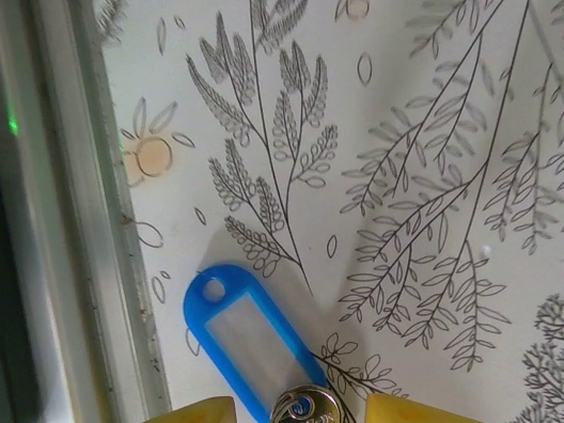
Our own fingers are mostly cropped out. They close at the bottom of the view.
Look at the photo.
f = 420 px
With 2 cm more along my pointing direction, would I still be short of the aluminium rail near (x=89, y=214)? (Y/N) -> Y
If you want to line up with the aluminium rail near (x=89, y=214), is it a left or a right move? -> left
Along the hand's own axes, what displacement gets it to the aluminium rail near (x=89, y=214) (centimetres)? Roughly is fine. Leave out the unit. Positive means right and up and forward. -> [-6, 3, 4]
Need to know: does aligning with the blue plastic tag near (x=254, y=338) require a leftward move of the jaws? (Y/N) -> Y
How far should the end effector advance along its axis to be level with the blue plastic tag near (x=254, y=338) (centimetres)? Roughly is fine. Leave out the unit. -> 2
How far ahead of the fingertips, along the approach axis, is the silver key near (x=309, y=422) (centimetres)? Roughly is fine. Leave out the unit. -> 1
